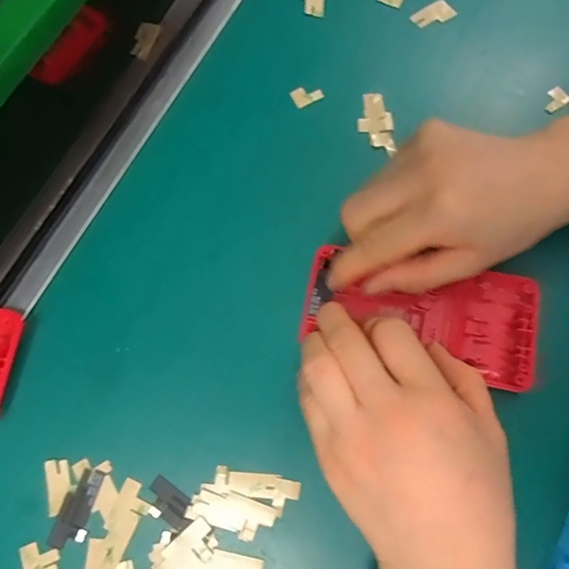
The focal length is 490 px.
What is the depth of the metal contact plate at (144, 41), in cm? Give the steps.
Endpoints: (154, 23), (138, 59)
Physical size ~ 2.6 cm
Size in the image = sqrt((154 - 138)**2 + (59 - 23)**2) = 39 px
Depth = focal length * physical size / size in the image = 490 * 2.6 / 39 = 32.7 cm
